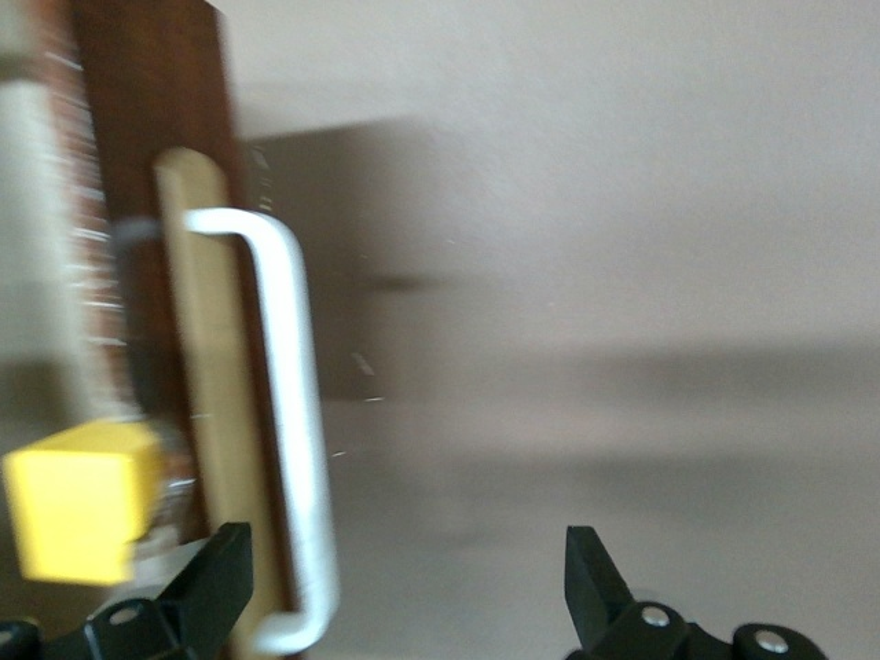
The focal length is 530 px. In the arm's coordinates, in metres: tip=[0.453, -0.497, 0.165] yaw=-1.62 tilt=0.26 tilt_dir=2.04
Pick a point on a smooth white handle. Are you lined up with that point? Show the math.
Smooth white handle: at (285, 633)
Spot straight below the gripper: (490, 378)
Offset right in the image ≈ -0.054 m
Offset up in the image ≈ -0.055 m
Image right, in the arm's axes = (cos(yaw), sin(yaw)) = (cos(-1.62), sin(-1.62)) = (-0.049, -0.999)
Image up, in the arm's axes = (-sin(yaw), cos(yaw)) = (0.999, -0.049)
Move = offset right * image right + offset up * image up = -0.054 * (-0.049, -0.999) + (-0.055) * (0.999, -0.049) = (-0.052, 0.057) m
New position = tip + move = (0.453, -0.497) + (-0.052, 0.057) = (0.401, -0.440) m
Length of the move = sqrt((-0.052)^2 + 0.057^2) = 0.077 m
Lined up (within 0.02 m)? 0.077 >= 0.02, so no
